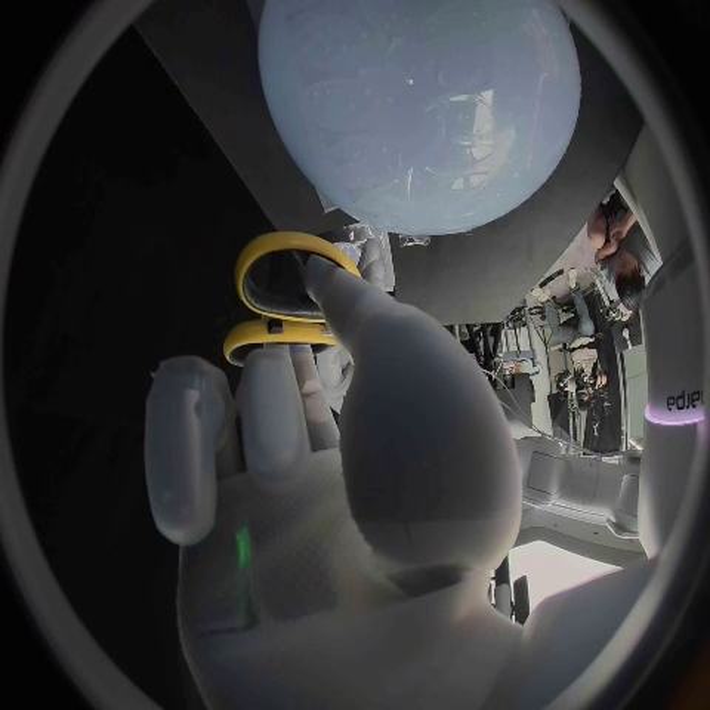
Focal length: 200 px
[request] Would you say pixel (425, 268) is behind pixel (453, 209), depth-wise, from the camera's view?
[reply] yes
[request] For this photo, is pixel (272, 203) or pixel (447, 207) closer to the camera?
[reply] pixel (447, 207)
[request] How long would a straight line from pixel (332, 212) to pixel (453, 209) be?
[reply] 0.254 m
[request] What is the depth value of pixel (332, 212)?
[reply] 0.283 m
[request] Depth of pixel (454, 185) from the viewer?
[reply] 0.063 m
[request] Estimate the camera's range to pixel (518, 299).
[reply] 0.433 m
[request] Give me the direct distance from pixel (518, 299) to pixel (272, 203).
[reply] 0.619 m
[request] What is the direct line distance between pixel (425, 268) and pixel (454, 185)?
[reply] 0.363 m
